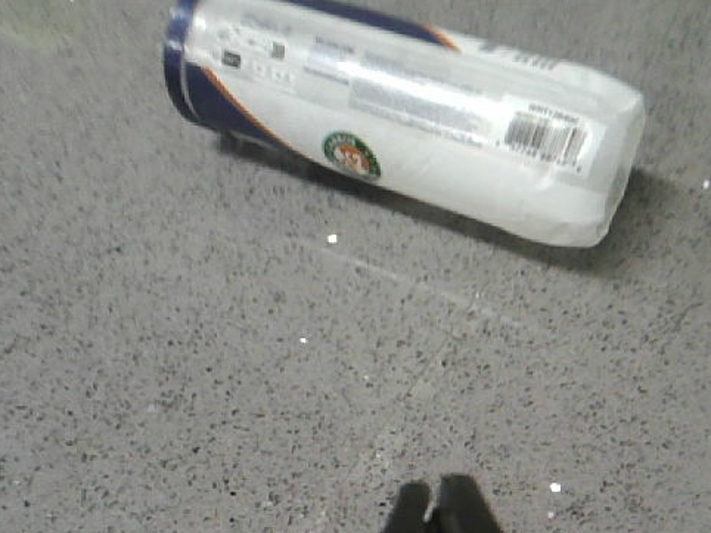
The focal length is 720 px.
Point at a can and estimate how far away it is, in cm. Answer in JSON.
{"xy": [515, 139], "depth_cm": 29.4}
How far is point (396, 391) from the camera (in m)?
0.307
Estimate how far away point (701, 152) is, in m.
0.375
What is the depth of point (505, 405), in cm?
30.2
